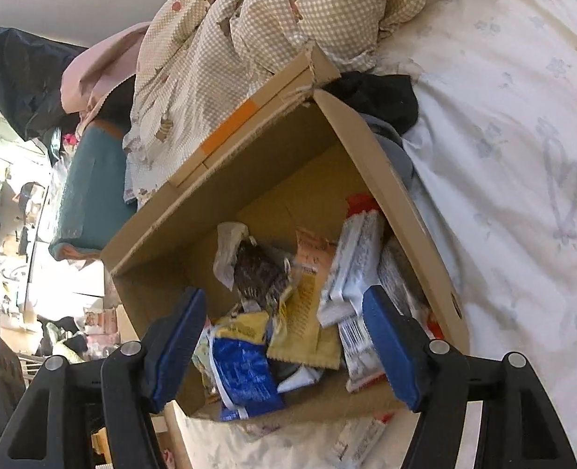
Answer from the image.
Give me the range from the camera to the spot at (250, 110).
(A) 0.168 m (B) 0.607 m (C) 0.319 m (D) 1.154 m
C
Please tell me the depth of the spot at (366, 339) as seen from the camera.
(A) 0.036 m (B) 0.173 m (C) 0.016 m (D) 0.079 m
B
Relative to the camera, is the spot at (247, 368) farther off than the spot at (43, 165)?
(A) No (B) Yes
A
